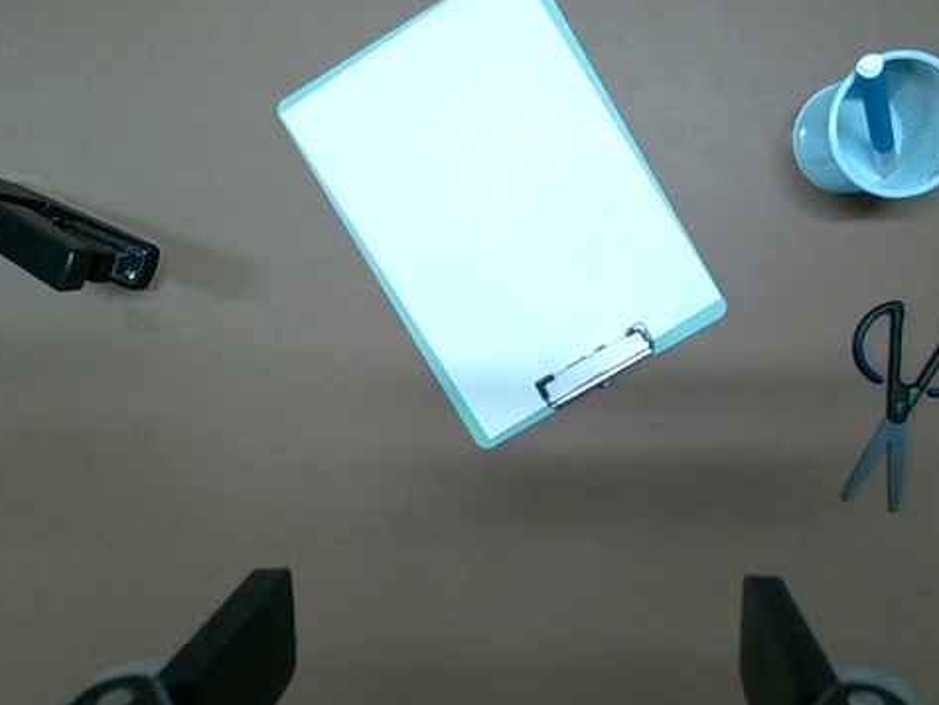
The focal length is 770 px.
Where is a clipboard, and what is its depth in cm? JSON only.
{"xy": [466, 145], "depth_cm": 57.6}
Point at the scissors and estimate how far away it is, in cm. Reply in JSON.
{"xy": [900, 395], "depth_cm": 58.1}
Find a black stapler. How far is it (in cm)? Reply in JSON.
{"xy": [54, 241], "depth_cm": 51.2}
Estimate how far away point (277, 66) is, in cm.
57.6
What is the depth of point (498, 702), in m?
0.625
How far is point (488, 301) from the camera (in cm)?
58.8
